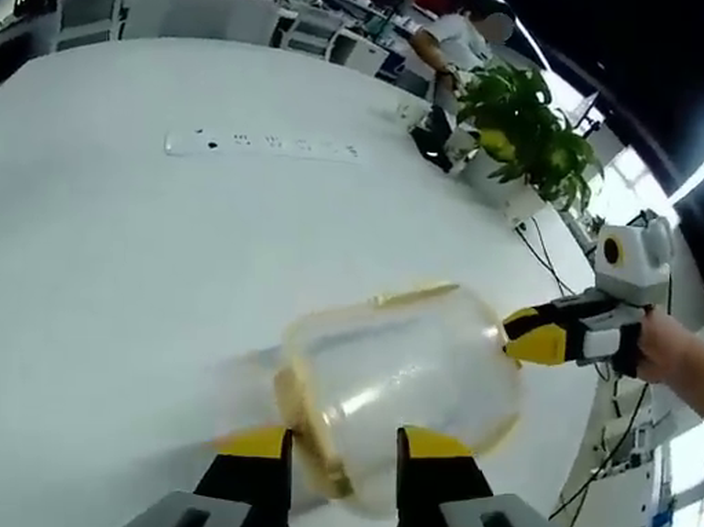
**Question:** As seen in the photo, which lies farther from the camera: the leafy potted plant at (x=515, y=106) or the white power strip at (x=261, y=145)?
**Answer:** The leafy potted plant.

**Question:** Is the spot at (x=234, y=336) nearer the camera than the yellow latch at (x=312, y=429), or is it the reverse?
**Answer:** The yellow latch at (x=312, y=429).

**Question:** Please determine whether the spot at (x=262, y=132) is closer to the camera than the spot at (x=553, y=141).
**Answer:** Yes.

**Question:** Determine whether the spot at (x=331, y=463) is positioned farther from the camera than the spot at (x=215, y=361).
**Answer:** No.

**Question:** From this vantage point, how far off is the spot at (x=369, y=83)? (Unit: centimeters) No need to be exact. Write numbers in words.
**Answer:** Eighty-one centimetres.

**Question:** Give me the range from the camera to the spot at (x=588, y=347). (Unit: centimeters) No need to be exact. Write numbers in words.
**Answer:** Sixteen centimetres.

